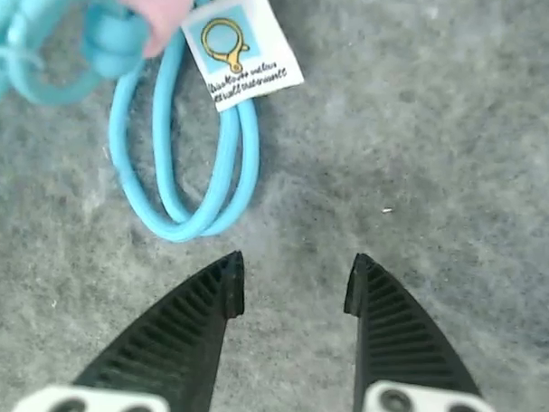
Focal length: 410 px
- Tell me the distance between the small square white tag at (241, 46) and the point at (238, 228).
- ~6.1 centimeters
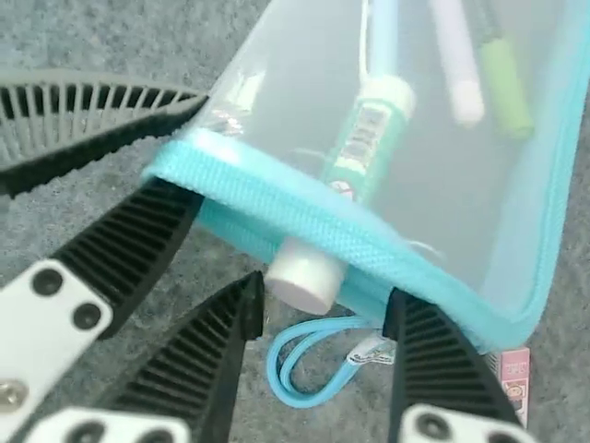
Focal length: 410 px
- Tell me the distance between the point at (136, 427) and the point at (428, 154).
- ~14.8 centimeters
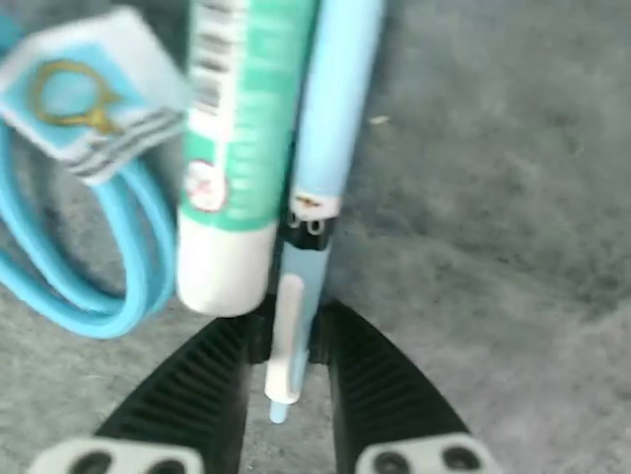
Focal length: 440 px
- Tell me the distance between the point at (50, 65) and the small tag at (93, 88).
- ~0.7 centimeters
